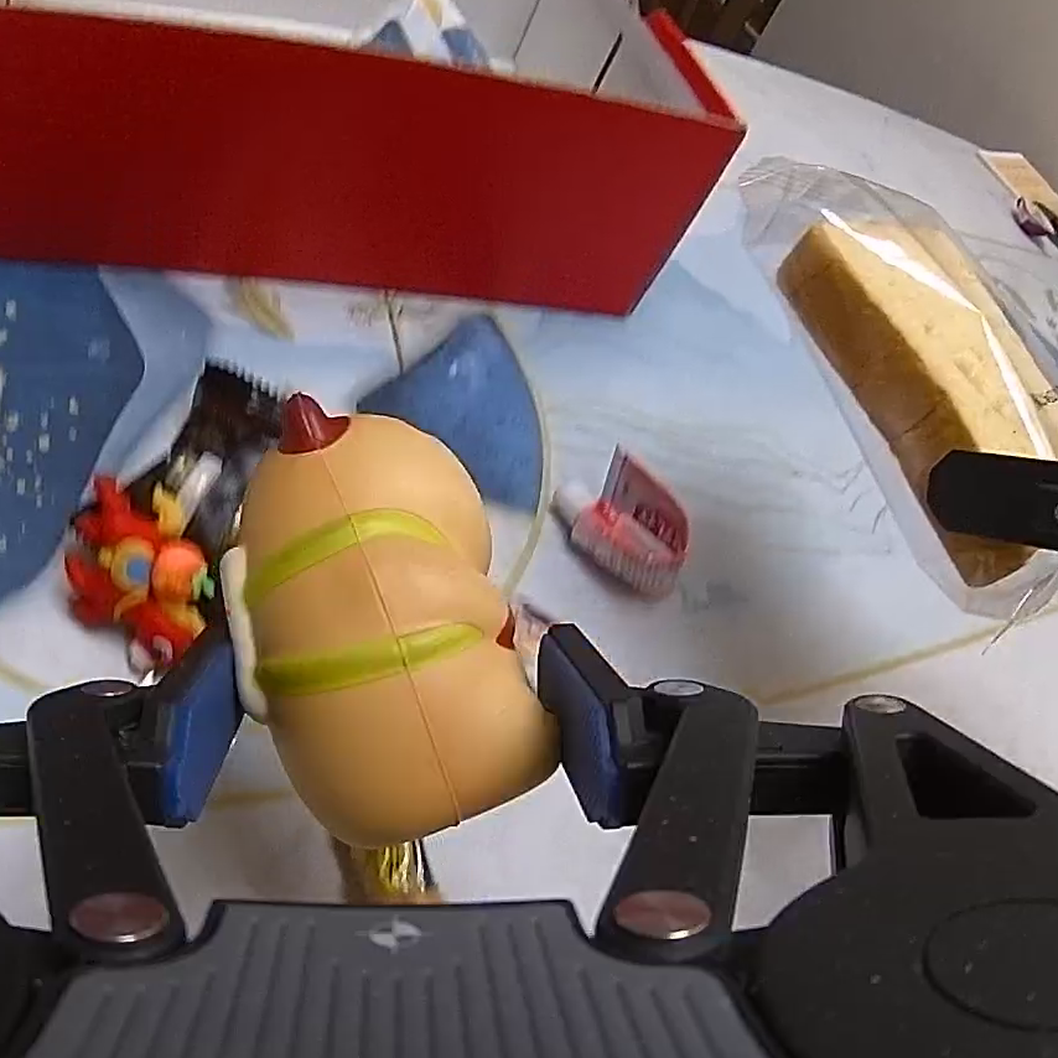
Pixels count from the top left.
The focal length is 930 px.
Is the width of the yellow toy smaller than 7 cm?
Yep
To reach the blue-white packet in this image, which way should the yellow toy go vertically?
Up
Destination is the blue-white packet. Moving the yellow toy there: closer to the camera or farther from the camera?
Farther
